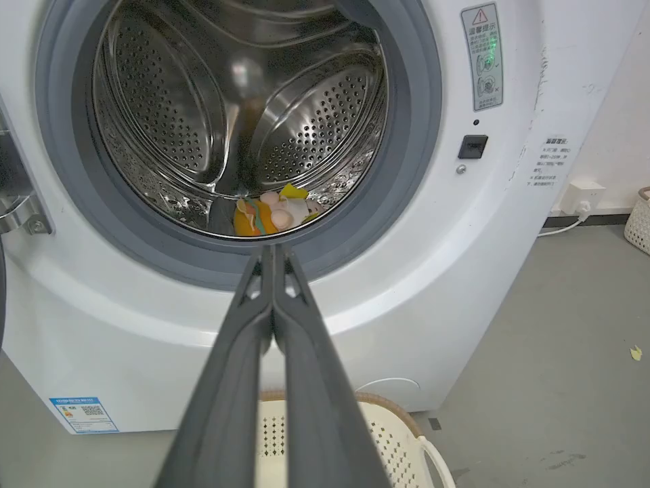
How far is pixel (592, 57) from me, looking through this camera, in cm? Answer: Maybe 27.0 cm.
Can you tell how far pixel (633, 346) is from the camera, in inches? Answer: 30.9 in or so.
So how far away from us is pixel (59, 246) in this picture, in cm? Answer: Estimated at 29.9 cm.
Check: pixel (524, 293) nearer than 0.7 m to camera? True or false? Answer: False.
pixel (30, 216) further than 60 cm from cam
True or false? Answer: False.
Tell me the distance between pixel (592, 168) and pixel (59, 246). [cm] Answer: Approximately 130.0 cm.
